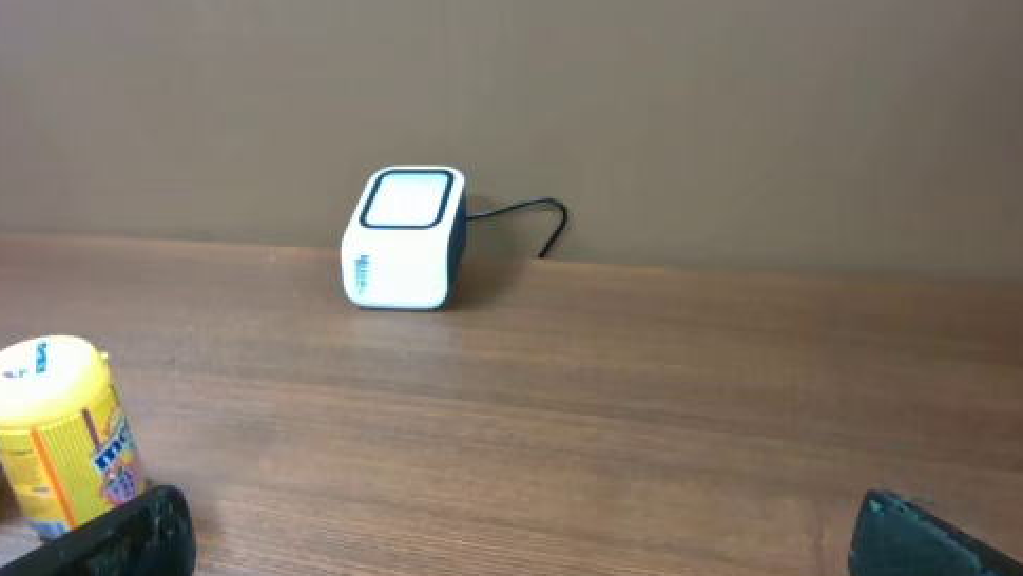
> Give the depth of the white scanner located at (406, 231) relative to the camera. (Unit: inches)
Around 21.9 in.
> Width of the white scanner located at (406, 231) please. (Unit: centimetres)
Around 10.0 cm.
